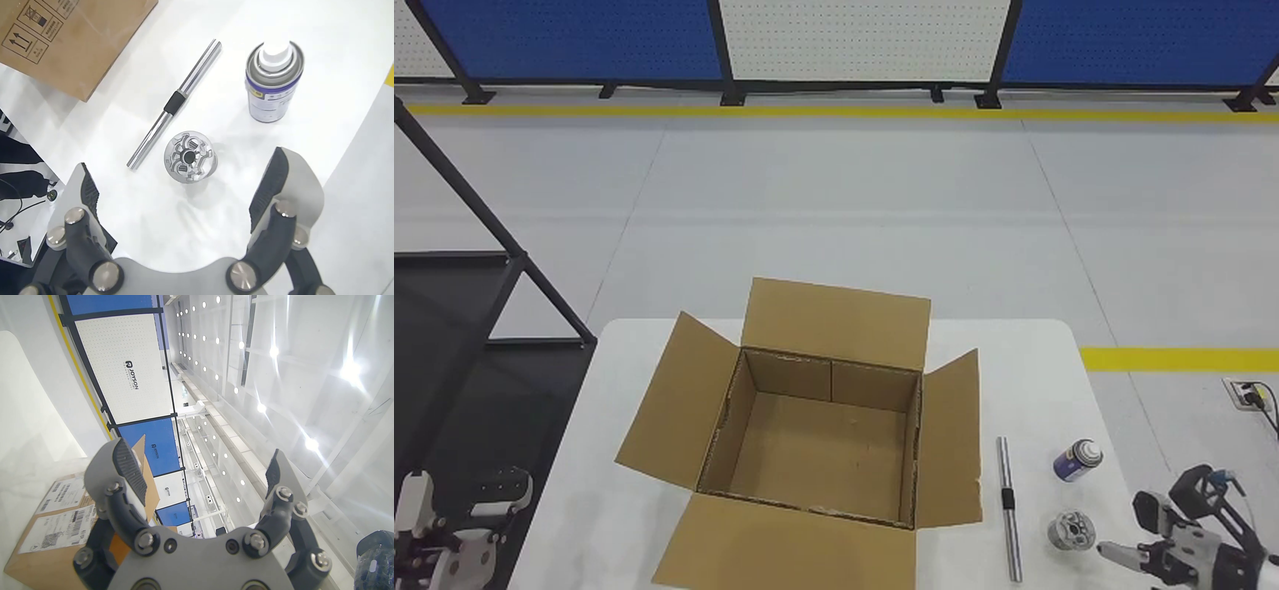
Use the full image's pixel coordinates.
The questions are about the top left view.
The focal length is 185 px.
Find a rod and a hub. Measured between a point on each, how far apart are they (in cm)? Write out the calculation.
Rod: at (173, 103), depth ~ 27.0 cm
Hub: at (190, 162), depth ~ 20.4 cm
Offset across the image ~ 8.2 cm
Depth offset = 27.0 - 20.4 = 6.6 cm
Straight-line distance = sqrt(offset across the image**2 + depth offset**2) = sqrt(8.2**2 + 6.6**2) = 10.5 cm
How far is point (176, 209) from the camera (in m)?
0.255
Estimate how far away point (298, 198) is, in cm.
8.1
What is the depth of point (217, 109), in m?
0.261
